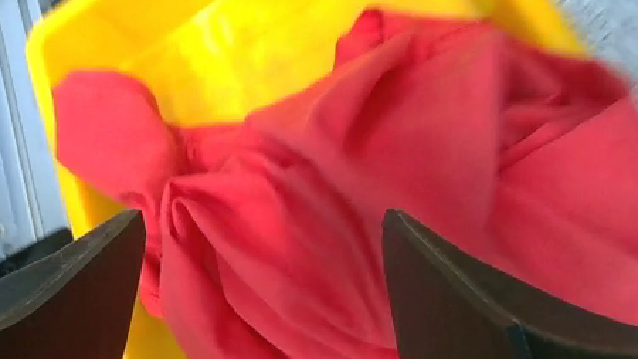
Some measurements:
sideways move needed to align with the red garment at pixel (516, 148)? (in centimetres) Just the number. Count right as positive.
9
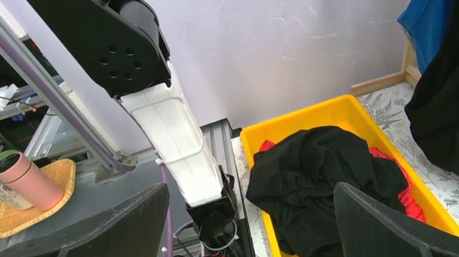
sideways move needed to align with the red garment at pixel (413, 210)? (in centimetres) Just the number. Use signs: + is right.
24
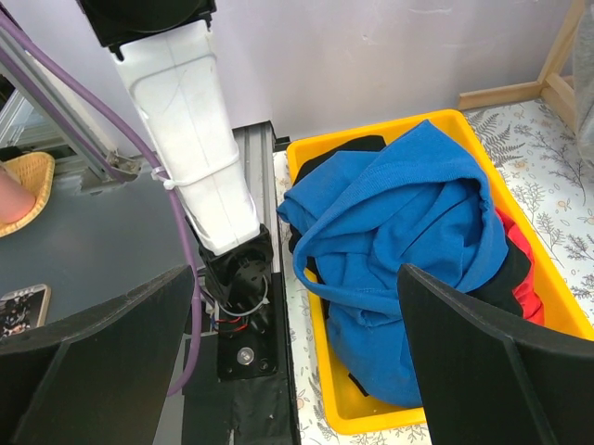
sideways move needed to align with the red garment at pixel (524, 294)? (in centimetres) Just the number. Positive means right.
22
